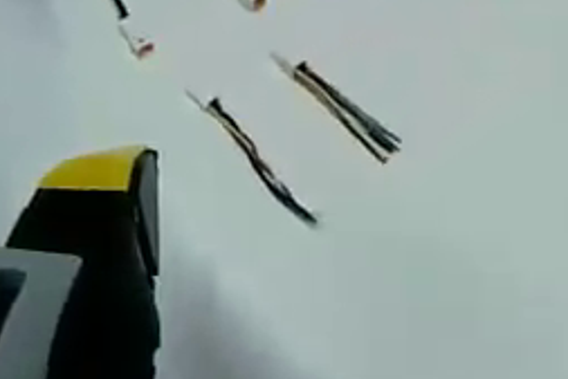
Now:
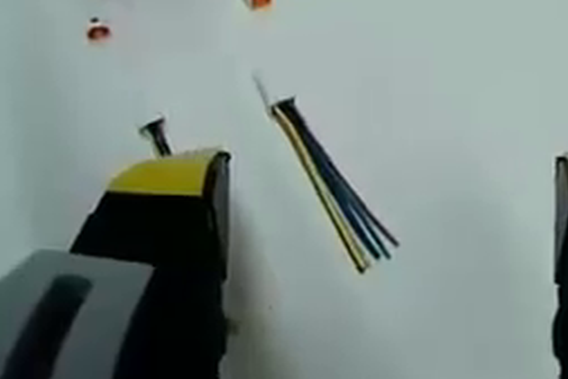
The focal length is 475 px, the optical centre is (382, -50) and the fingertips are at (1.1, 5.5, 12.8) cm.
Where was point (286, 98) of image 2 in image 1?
[299, 63]
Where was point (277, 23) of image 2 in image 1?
[279, 19]
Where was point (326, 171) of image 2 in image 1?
[343, 105]
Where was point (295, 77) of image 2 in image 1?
[306, 50]
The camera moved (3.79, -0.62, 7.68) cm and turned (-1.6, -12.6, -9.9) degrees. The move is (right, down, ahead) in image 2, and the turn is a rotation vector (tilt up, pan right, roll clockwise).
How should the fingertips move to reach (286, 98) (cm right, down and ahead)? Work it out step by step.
In image 1: (299, 63)
Lens distortion: small
Corrected for the turn = (299, 63) rotated by (1.6, 12.6, 9.9) degrees = (387, 41)
Disparity in x = 387 - 286 = 101 px
Pixels from centre = 387 - 382 = 5 px
Depth = (focal length · move right - pixels from centre · move ahead) / disparity = (475 · 3.79 - 5 · 7.68) / 101 = (1800.25 - 38.4) / 101 = 1761.85 / 101 = 17.4 cm
Right of the camera ≈ -3.7 cm
Down from the camera ≈ 5.7 cm
From the fingertips = (right, down, depth) - fingertips = (-3.7, 5.7, 17.4) - (1.1, 5.5, 12.8) = (-4.8, 0.2, 4.6) cm
Between the fingers? no
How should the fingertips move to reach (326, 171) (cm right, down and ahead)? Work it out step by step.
In image 1: (343, 105)
Lens distortion: large, but it has little effect on this depth
Corrected for the turn = (343, 105) rotated by (1.6, 12.6, 9.9) degrees = (422, 91)
Disparity in x = 422 - 326 = 96 px
Pixels from centre = 422 - 382 = 40 px
Depth = (focal length · move right - pixels from centre · move ahead) / disparity = (475 · 3.79 - 40 · 7.68) / 96 = (1800.25 - 307.2) / 96 = 1493.05 / 96 = 15.6 cm
Right of the camera ≈ -2.0 cm
Down from the camera ≈ 8.0 cm
From the fingertips = (right, down, depth) - fingertips = (-2.0, 8.0, 15.6) - (1.1, 5.5, 12.8) = (-3.1, 2.5, 2.8) cm
Between the fingers? no
